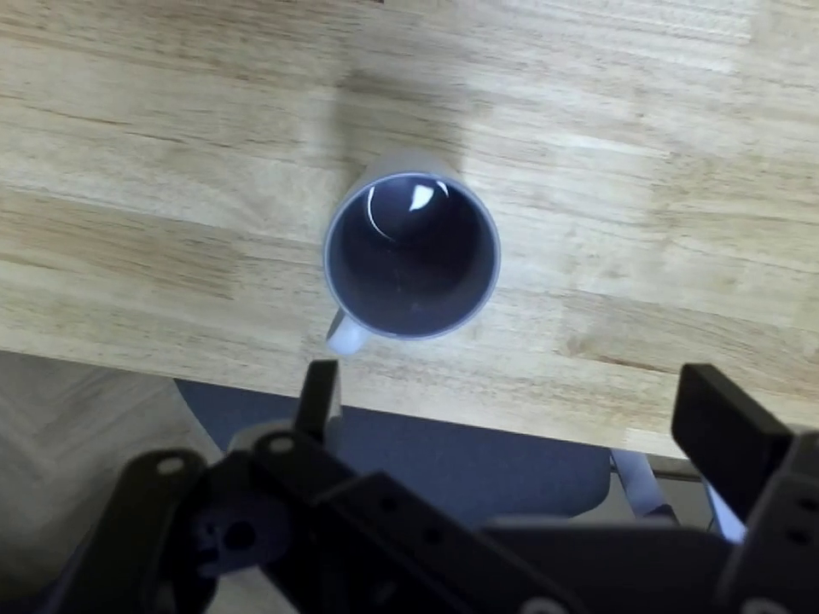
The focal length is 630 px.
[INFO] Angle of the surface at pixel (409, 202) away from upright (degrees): 89
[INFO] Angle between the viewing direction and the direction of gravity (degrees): 23
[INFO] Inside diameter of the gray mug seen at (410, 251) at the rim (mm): 78
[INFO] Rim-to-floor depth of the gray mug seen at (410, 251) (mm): 122
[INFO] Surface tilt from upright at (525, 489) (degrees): 88
